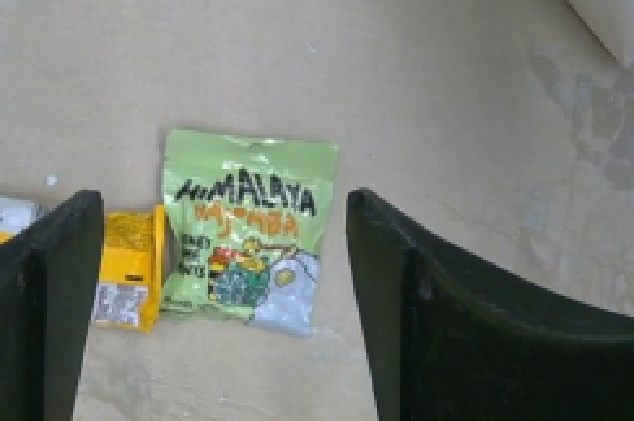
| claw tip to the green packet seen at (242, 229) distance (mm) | 159 |
